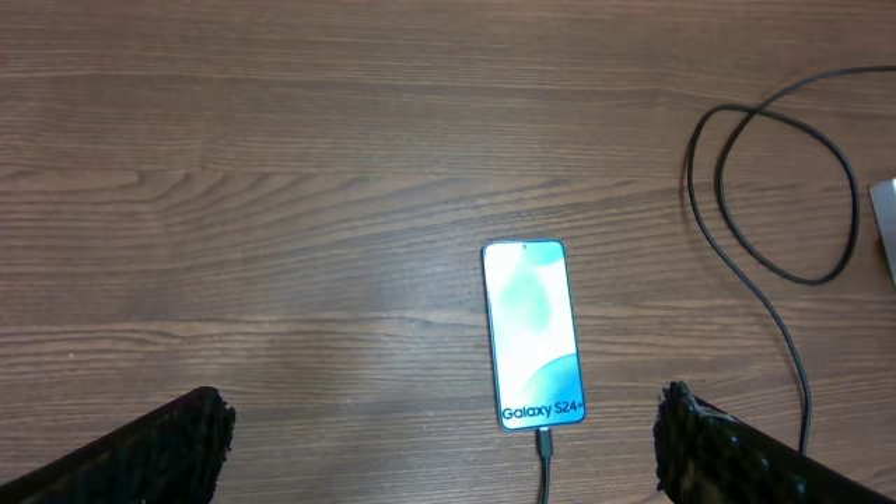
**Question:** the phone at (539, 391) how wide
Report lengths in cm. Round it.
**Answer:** Somewhere near 7 centimeters.

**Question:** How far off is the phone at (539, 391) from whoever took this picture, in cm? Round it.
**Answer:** Approximately 38 centimeters.

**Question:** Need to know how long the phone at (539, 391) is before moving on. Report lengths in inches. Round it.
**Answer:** 6 inches or so.

